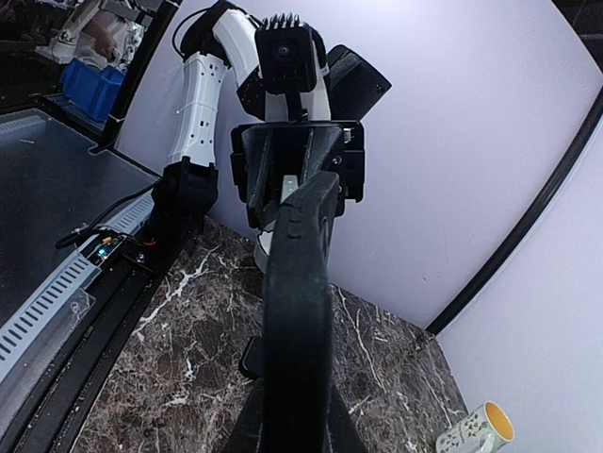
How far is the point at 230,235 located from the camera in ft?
2.219

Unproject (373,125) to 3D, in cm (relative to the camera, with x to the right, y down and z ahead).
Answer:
(17.6, -22.3, 66.6)

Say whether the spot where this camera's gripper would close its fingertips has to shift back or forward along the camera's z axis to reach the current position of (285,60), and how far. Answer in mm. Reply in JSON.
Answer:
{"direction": "forward", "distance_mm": 93}

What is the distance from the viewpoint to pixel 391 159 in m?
0.695

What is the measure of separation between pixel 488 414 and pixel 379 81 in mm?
537

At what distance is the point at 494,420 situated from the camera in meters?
0.409

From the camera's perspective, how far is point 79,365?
267 mm

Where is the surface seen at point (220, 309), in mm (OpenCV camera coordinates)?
(-111, 124, 475)

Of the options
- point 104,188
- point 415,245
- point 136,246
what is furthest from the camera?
point 415,245

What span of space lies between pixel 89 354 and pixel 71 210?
25.7 centimetres

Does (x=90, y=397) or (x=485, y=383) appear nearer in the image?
(x=90, y=397)

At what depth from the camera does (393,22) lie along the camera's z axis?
57.4 centimetres

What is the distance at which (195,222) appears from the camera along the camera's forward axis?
63.3cm

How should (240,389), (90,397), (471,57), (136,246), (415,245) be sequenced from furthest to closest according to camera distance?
(415,245) > (471,57) > (136,246) > (240,389) > (90,397)

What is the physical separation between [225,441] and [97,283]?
1.280 feet

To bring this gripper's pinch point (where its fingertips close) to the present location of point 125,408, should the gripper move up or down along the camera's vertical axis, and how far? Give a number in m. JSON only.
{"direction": "down", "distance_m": 0.132}

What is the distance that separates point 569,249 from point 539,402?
36.6 cm

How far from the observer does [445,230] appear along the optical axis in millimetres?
768

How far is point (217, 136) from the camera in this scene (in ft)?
2.191

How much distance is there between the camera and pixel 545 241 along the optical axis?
0.666 metres

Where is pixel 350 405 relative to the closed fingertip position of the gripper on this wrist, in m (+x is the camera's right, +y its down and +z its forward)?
(0.088, 0.223, 0.350)

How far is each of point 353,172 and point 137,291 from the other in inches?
13.18

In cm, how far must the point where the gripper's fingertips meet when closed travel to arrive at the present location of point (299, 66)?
18.1

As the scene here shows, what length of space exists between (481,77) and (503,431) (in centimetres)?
73.5

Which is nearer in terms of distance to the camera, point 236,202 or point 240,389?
point 240,389

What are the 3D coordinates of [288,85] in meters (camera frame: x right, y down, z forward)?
(-0.003, -0.093, 0.199)
